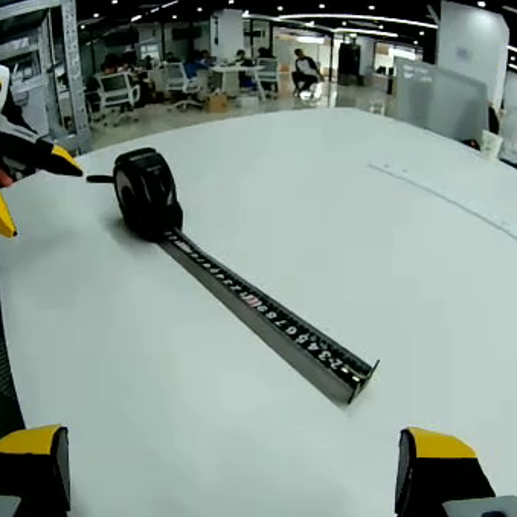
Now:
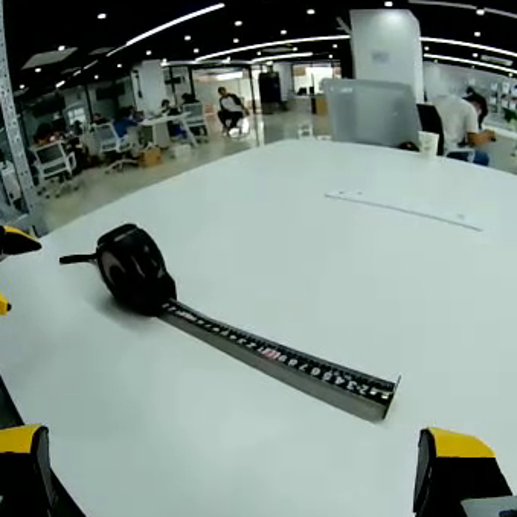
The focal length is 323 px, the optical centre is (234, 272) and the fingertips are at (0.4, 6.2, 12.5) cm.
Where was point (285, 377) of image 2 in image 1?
[261, 330]
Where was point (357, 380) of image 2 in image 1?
[332, 352]
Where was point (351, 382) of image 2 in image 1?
[325, 351]
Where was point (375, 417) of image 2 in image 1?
[342, 399]
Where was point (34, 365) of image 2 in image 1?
[30, 268]
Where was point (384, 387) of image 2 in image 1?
[358, 367]
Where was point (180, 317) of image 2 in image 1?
[178, 248]
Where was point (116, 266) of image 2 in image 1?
[127, 186]
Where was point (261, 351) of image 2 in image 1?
[243, 296]
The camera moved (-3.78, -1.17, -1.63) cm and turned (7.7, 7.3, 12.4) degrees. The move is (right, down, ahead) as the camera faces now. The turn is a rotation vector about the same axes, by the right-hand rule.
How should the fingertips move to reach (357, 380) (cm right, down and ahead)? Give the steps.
Match in image 1: (332, 352)
Lens distortion: too large to triangulate
Depth ≈ 21.1 cm
Right of the camera ≈ 8.8 cm
Down from the camera ≈ 7.7 cm
From the fingertips = (right, down, depth) - fingertips = (8.8, 7.7, 21.1) - (0.4, 6.2, 12.5) = (8.4, 1.5, 8.6) cm
Would the fingertips close on that exact spot? no
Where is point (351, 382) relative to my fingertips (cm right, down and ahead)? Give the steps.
Match in image 1: (325, 351)
Lens distortion: too large to triangulate
Depth ≈ 21.2 cm
Right of the camera ≈ 8.4 cm
Down from the camera ≈ 7.8 cm
From the fingertips = (right, down, depth) - fingertips = (8.4, 7.8, 21.2) - (0.4, 6.2, 12.5) = (8.0, 1.6, 8.7) cm
Would the fingertips close on that exact spot? no
